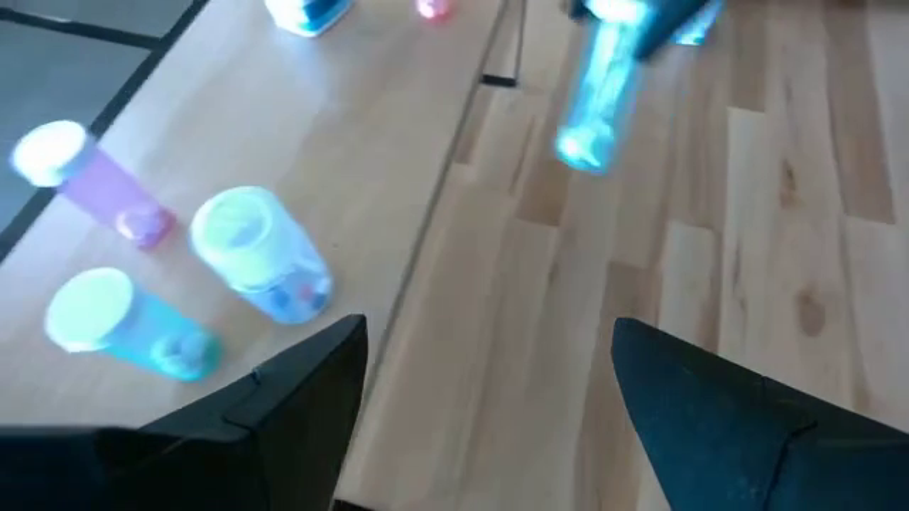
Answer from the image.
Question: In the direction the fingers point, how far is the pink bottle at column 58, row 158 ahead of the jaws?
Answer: 3.1 inches.

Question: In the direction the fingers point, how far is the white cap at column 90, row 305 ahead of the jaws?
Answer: 1.3 inches.

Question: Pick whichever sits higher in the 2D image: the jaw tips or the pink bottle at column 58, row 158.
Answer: The pink bottle at column 58, row 158.

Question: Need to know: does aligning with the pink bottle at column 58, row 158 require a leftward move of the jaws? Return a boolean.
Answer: True

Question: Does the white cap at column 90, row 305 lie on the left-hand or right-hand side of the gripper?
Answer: Left.

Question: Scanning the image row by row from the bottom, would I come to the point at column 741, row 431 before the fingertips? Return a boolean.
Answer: True.

